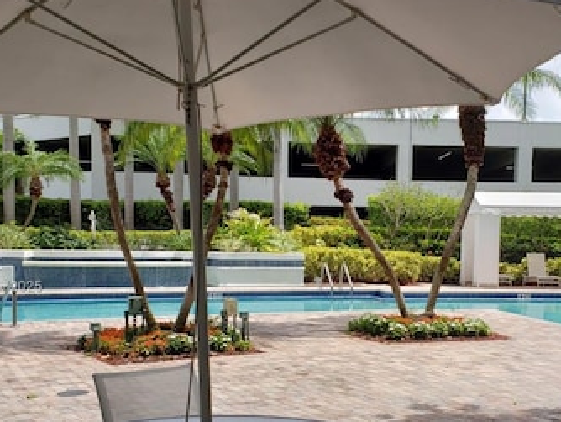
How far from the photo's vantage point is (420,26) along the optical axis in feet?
10.8

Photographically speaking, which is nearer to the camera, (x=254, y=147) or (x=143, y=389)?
(x=143, y=389)

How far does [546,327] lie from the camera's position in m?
12.9

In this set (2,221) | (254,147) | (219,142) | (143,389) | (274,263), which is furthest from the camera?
(2,221)

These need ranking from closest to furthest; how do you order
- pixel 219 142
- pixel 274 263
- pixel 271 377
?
1. pixel 271 377
2. pixel 219 142
3. pixel 274 263

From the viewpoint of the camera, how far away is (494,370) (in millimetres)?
9007

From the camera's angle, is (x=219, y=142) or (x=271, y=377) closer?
(x=271, y=377)

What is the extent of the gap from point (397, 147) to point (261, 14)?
30.0 metres

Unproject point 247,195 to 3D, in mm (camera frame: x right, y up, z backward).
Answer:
(-1232, 558, -33218)

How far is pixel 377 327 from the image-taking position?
11948 mm

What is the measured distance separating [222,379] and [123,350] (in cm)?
193

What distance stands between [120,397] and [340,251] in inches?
726

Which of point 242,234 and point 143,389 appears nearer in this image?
point 143,389

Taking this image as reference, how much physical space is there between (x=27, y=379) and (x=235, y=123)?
4.99 m

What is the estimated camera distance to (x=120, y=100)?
428cm

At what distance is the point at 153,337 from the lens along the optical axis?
10.6m

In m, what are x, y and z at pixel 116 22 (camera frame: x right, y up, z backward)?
(-0.65, 0.75, -3.59)

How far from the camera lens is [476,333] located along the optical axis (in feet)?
38.7

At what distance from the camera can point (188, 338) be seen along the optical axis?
10.7 meters

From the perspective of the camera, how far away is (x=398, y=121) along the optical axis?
32648 millimetres

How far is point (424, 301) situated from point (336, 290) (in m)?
2.54

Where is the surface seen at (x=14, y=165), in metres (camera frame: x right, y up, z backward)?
(-8.14, 1.34, -27.34)

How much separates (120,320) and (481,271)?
11.4 meters
